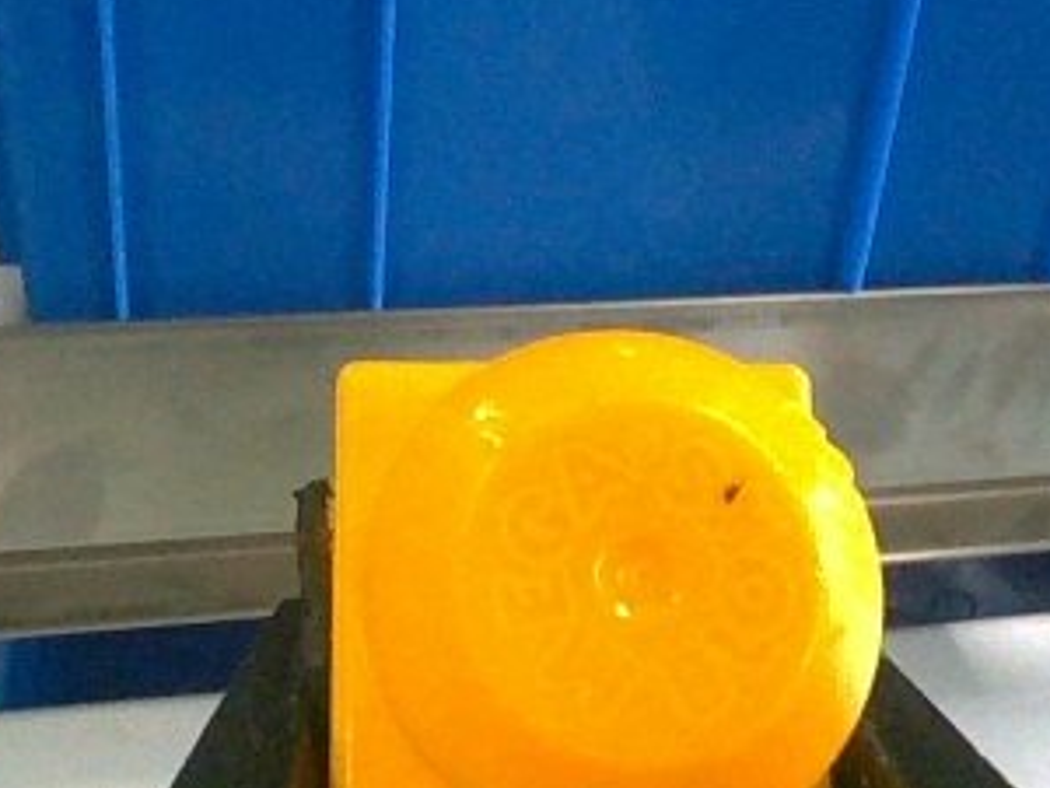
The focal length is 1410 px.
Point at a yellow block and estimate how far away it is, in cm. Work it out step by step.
Location: (610, 597)
Endpoints: (334, 740), (845, 740)
Span in the image = 845 - 334 = 511 px
Actual span: about 2.7 cm
Distance = focal length * actual span / span in the image = 1410 * 2.7 / 511 = 7.5 cm
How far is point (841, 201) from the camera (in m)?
0.387
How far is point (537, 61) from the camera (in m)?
0.353
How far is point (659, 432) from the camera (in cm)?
7.2
